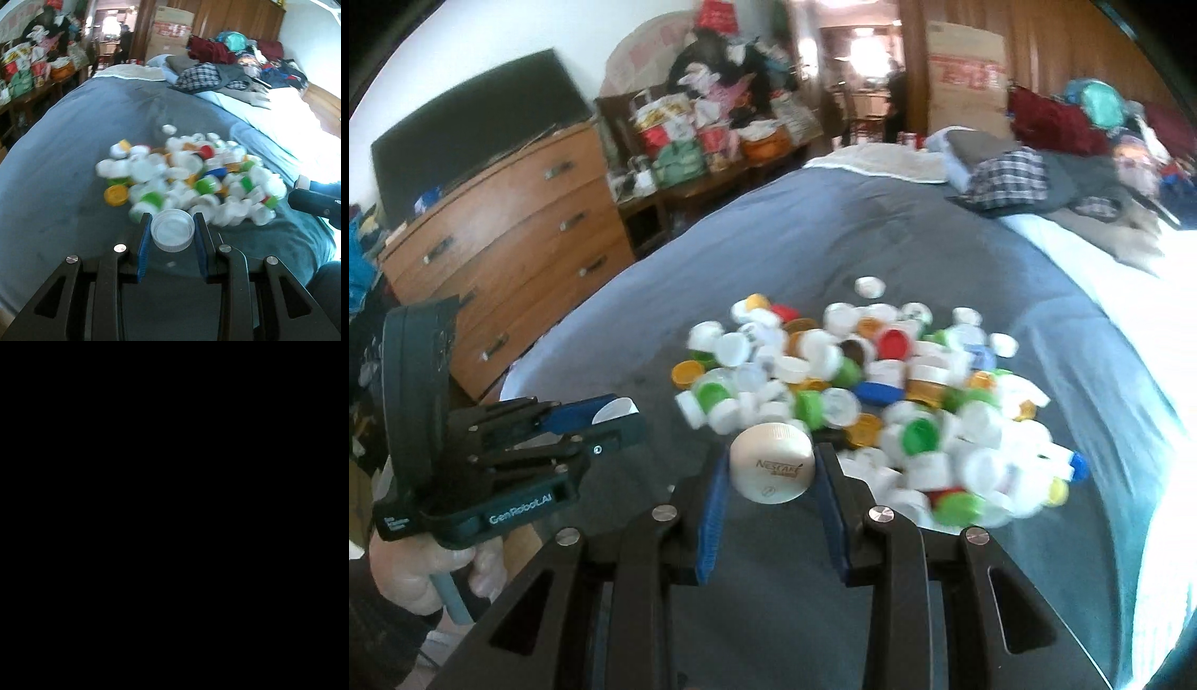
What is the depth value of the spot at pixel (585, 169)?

Roughly 79.3 centimeters.

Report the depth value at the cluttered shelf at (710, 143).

Roughly 124.5 centimeters.

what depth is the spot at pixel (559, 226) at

Roughly 81.2 centimeters.

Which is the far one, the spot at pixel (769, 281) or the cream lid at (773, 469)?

The spot at pixel (769, 281).

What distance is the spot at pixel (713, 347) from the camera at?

Roughly 29.8 centimeters.

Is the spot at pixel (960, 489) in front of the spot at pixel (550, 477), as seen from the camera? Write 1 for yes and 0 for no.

0

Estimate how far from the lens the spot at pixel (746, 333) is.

Roughly 31.0 centimeters.

